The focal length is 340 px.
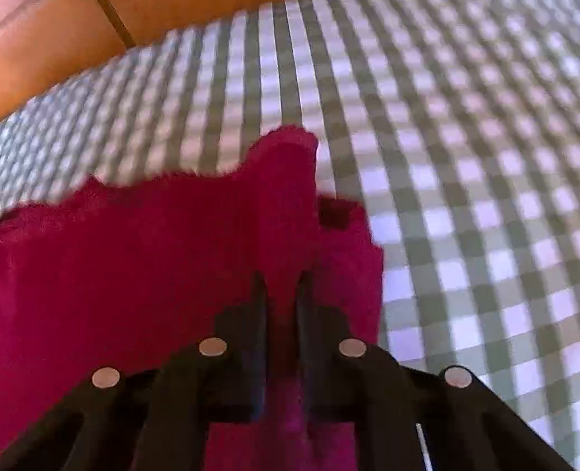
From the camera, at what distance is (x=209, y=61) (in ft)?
1.007

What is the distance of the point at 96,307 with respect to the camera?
15.4 cm

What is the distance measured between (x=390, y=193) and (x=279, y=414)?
135 mm

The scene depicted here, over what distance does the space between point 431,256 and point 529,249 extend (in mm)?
59

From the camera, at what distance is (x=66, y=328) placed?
0.155 metres

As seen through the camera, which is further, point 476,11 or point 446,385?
point 476,11

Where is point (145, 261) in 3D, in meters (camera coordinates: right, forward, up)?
(-0.070, 0.159, -0.014)

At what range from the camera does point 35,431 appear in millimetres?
47

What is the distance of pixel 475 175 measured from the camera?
185 mm

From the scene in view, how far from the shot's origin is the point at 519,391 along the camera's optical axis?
12.5cm

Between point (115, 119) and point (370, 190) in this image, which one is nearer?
point (370, 190)

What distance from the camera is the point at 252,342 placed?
0.267 ft

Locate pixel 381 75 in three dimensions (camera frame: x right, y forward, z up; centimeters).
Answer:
(7.3, 24.3, 12.2)

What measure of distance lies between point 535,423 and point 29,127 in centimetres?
57.7

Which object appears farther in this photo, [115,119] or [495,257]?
[115,119]

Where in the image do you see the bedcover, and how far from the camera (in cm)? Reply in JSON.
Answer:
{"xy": [528, 215], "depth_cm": 16.5}

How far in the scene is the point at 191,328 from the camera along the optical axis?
0.142 metres

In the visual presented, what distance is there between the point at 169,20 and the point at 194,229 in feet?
1.315
